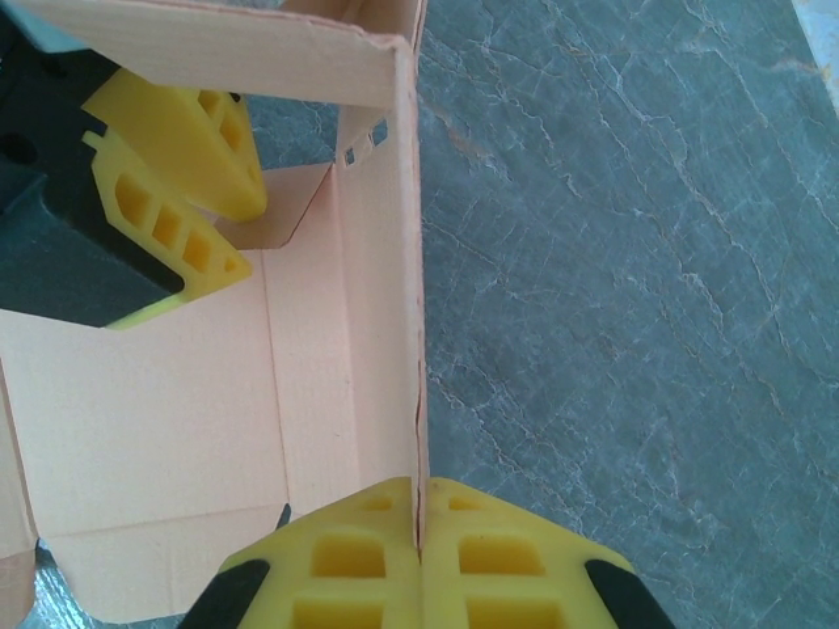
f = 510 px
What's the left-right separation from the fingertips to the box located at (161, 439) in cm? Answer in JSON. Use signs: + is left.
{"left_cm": 11.1}
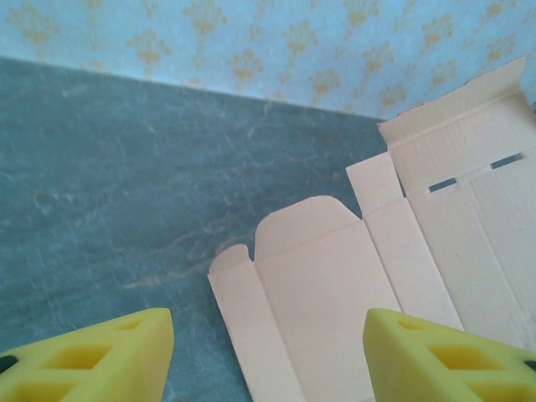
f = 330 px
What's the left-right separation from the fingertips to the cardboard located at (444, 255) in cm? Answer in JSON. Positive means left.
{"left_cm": -13.8}
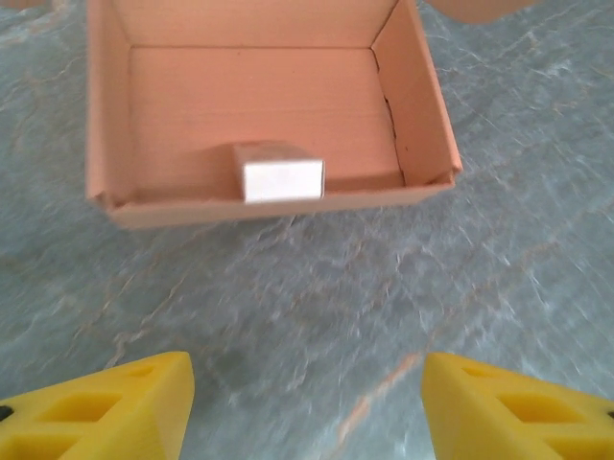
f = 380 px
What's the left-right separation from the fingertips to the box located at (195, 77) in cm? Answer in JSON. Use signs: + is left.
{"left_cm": 6.1}
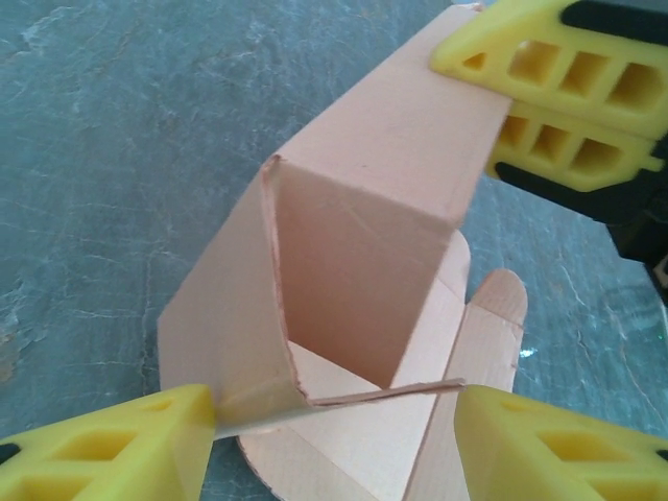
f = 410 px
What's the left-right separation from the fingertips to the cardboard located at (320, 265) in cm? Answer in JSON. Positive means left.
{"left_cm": 0.3}
